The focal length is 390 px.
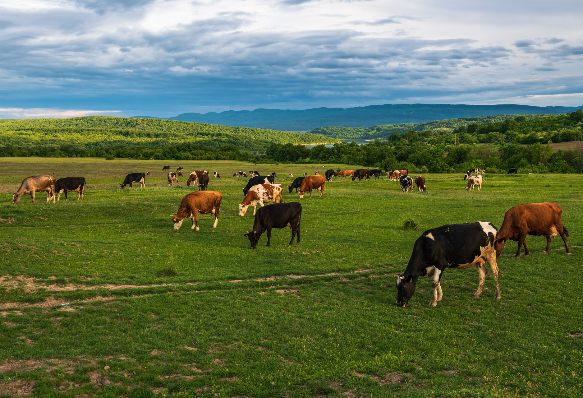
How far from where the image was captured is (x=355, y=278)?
13930 mm

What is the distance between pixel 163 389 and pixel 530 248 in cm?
1744

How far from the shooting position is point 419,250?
1129cm

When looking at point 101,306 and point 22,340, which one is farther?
point 101,306

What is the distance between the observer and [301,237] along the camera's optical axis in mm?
20391

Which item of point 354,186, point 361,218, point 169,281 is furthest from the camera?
point 354,186

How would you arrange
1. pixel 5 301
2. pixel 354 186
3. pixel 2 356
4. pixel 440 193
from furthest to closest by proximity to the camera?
pixel 354 186, pixel 440 193, pixel 5 301, pixel 2 356

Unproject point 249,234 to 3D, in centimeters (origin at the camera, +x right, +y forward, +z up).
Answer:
(-197, 1788, -165)

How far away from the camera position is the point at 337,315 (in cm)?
1033

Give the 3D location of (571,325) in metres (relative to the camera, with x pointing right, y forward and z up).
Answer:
(7.10, 9.75, -3.19)

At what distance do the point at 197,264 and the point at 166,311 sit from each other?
453 cm

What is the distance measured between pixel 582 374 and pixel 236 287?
904 centimetres

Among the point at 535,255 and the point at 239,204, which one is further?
the point at 239,204

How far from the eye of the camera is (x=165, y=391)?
22.4 ft

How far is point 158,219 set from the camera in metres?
25.1

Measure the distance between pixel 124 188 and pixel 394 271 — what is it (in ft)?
124

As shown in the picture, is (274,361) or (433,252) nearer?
(274,361)

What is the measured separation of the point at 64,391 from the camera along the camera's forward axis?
22.1 feet

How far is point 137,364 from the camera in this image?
25.3 ft

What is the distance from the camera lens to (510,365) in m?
7.77

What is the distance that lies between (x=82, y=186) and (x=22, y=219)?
8.36 m

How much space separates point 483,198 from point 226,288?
32255mm

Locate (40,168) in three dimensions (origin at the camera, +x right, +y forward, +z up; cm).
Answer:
(-4515, 6919, 539)
